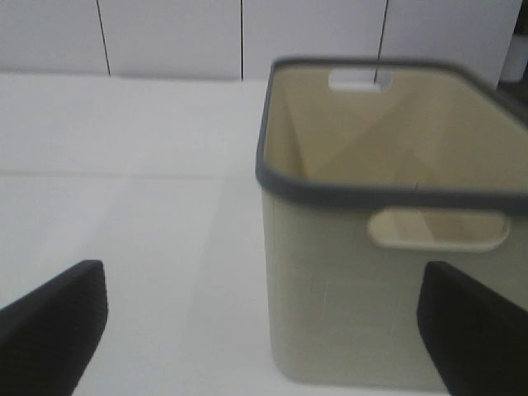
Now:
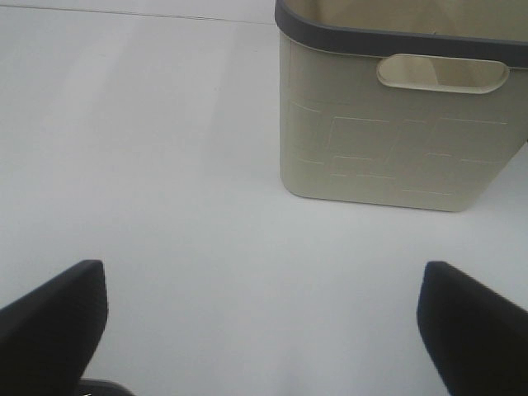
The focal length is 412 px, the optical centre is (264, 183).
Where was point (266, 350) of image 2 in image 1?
out of view
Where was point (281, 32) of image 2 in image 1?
[263, 191]
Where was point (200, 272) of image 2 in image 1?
out of view
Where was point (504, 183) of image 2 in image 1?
hidden
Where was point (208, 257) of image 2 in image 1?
out of view
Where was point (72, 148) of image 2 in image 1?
hidden
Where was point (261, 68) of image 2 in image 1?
[247, 223]
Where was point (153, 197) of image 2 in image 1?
[120, 382]
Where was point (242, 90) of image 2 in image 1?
[228, 247]
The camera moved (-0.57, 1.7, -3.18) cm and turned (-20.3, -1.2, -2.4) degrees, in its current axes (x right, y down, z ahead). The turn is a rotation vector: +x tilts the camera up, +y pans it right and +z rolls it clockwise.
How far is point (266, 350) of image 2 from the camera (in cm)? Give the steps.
Same point in image 1: out of view, so can't triangulate
Depth by eye ≈ 34.5 cm
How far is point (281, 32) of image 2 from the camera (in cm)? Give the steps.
Same point in image 1: (263, 191)
Lens distortion: small
Corrected for the turn = (263, 191) rotated by (20.3, 1.2, 2.4) degrees = (275, 40)
Parallax in y = 40 - 32 = 8 px, too small to triangulate
Depth by eye ≈ 31.6 cm
